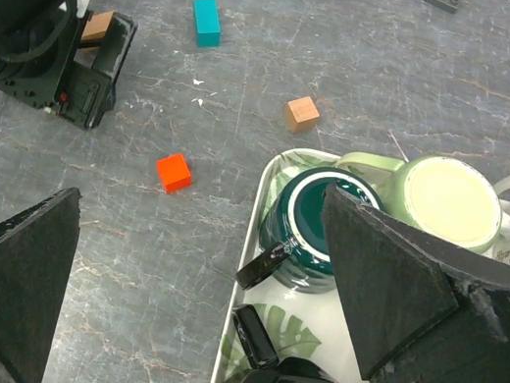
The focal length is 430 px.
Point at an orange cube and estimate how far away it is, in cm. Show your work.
Position in the image: (174, 171)
Edge pixels: (168, 157), (180, 188)
Size in pixels = sqrt((180 - 168)**2 + (188 - 157)**2) = 33 px
Physical size ~ 3.1 cm
Depth = focal length * physical size / size in pixels = 430 * 3.1 / 33 = 40.4 cm
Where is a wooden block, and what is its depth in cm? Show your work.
Position in the image: (300, 108)
Edge pixels: (285, 120), (316, 109)
Size in pixels = sqrt((316 - 285)**2 + (120 - 109)**2) = 33 px
Physical size ~ 3.2 cm
Depth = focal length * physical size / size in pixels = 430 * 3.2 / 33 = 41.7 cm
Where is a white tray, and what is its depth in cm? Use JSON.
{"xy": [303, 319], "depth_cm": 35.7}
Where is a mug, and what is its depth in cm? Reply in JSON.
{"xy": [439, 196], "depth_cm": 31.4}
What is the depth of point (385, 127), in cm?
44.7
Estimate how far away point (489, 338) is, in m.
0.062
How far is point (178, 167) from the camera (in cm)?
39.0
